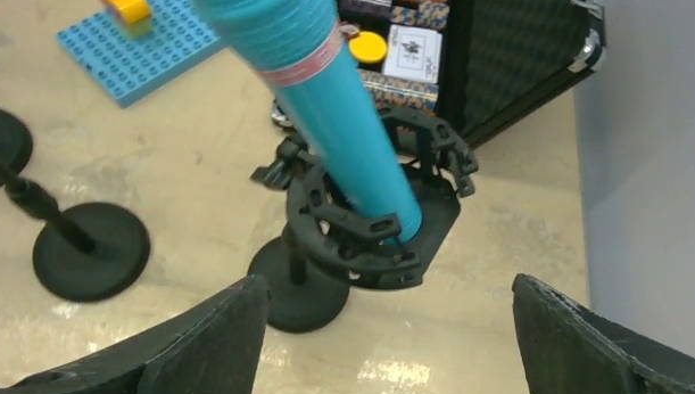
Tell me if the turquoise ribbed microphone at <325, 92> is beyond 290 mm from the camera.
No
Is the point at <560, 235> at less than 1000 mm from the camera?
Yes
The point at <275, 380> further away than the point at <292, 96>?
Yes
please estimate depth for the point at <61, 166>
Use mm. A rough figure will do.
The point at <61, 166> sits 586 mm from the camera.
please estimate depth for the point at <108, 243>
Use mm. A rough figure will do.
The range from the camera to the point at <108, 243> is 535 mm.
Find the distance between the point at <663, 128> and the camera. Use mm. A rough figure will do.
From where the picture was taken, the point at <663, 128> is about 512 mm away.
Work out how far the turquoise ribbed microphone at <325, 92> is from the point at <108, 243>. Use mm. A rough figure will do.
The distance separating the turquoise ribbed microphone at <325, 92> and the point at <108, 243> is roughly 429 mm.
